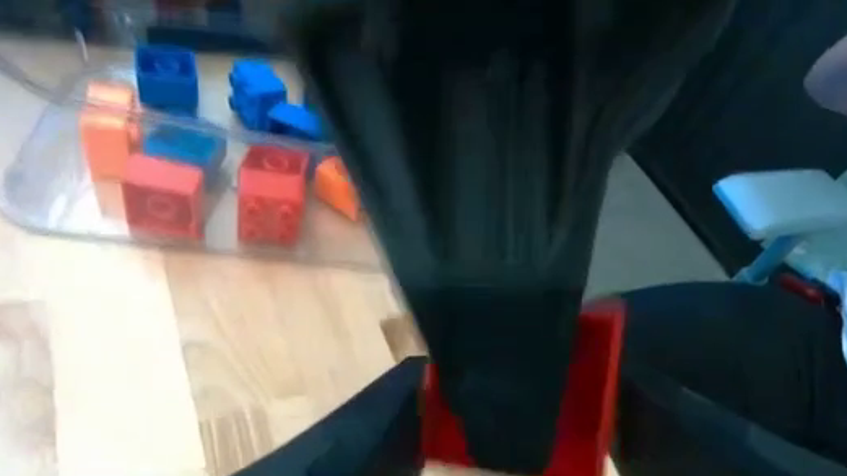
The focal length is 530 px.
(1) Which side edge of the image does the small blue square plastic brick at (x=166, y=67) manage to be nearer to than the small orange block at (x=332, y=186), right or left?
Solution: left
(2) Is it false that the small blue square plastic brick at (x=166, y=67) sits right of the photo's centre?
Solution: yes
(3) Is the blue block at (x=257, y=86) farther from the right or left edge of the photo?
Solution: right
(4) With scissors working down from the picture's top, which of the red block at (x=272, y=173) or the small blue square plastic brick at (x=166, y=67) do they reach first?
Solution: the small blue square plastic brick
